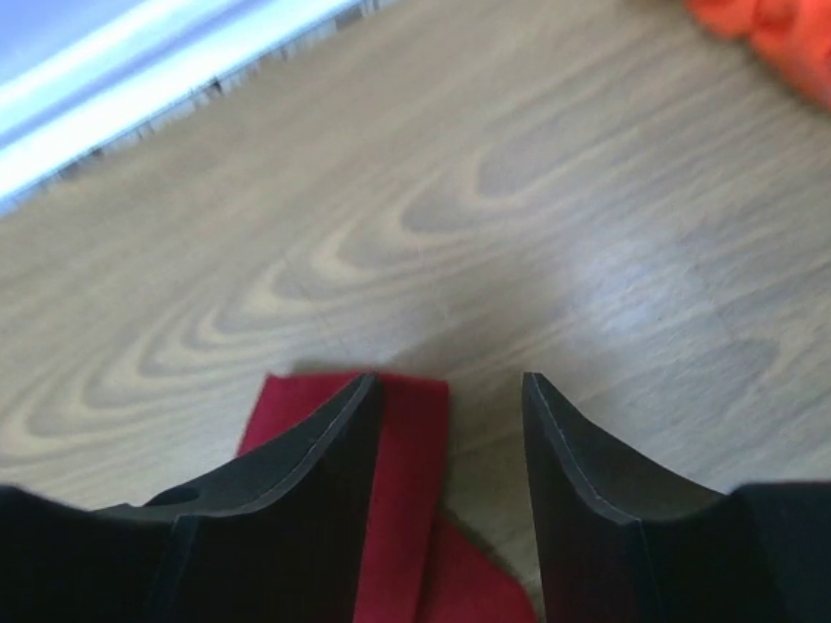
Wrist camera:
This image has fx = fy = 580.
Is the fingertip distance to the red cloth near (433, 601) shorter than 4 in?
Yes

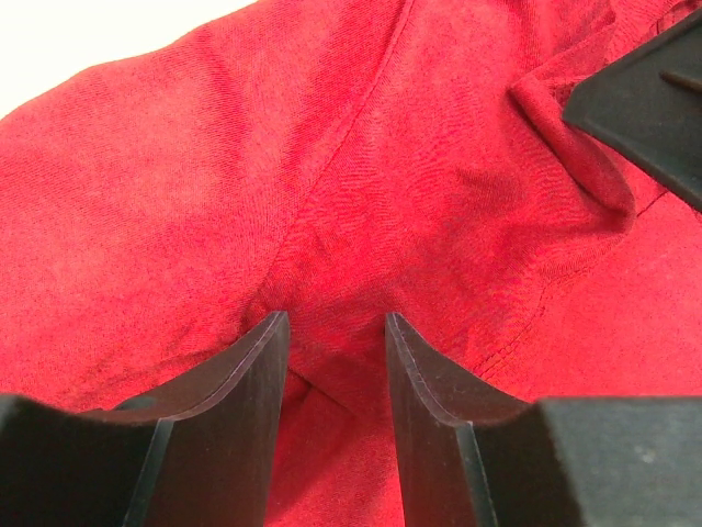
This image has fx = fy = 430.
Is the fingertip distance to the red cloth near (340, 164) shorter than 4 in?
Yes

